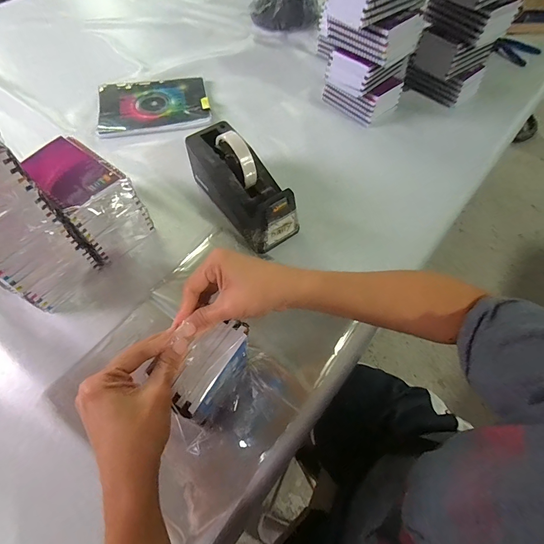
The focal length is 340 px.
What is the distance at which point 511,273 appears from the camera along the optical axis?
1467 millimetres

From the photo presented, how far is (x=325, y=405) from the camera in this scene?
42.0 cm

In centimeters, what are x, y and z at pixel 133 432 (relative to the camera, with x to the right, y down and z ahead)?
(-10.0, 11.5, 24.2)

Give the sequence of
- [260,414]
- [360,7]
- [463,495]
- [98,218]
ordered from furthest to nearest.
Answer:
[360,7] > [98,218] > [260,414] > [463,495]

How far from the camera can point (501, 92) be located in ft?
2.50

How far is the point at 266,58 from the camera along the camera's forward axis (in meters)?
0.79

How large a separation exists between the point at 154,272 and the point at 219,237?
0.364ft

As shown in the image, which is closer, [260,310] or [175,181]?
[260,310]

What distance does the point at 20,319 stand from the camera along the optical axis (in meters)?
0.47

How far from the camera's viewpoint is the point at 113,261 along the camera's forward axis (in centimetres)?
50.7

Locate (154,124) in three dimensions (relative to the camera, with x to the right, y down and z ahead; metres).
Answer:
(-0.230, -0.289, 0.664)

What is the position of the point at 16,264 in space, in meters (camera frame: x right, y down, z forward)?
(-0.294, -0.009, 0.390)

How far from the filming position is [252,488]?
36.6cm

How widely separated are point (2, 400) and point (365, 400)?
0.52 meters

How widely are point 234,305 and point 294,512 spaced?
0.99 metres

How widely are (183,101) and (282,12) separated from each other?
353 millimetres

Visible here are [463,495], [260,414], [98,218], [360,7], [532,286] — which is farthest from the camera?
[532,286]

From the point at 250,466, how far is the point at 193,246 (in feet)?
1.03

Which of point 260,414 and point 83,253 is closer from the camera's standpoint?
point 260,414

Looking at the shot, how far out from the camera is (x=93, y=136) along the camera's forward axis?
0.64 meters

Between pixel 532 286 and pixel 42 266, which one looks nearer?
pixel 42 266

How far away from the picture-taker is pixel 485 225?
1.51 m

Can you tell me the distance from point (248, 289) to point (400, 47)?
1.786ft
